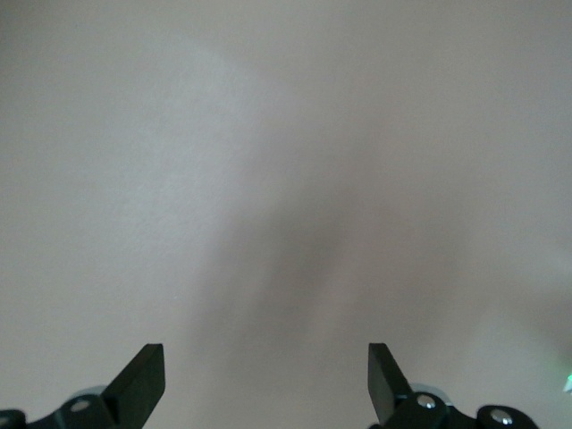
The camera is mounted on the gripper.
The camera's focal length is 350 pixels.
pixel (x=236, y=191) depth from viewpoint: 15.7 inches
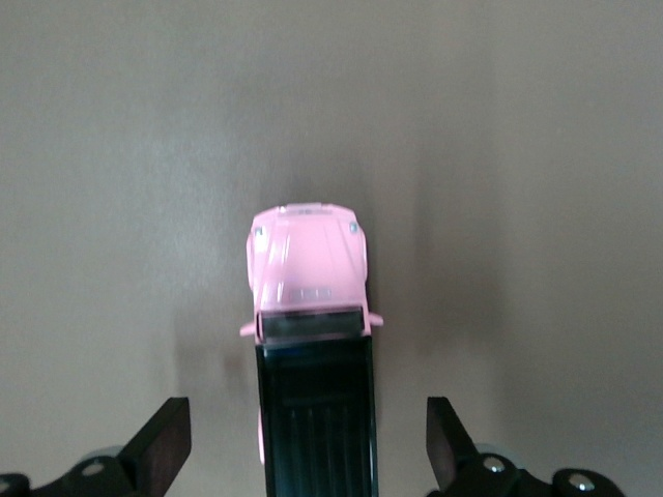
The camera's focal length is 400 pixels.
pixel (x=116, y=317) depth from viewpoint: 7.4 inches
